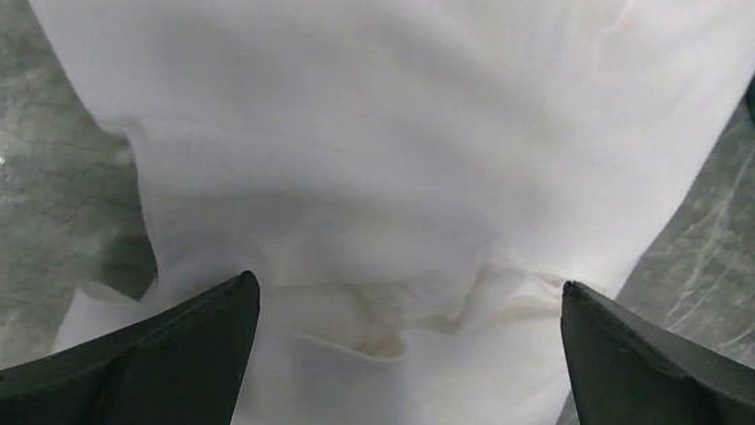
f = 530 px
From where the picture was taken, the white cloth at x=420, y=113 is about 0.17 m away.
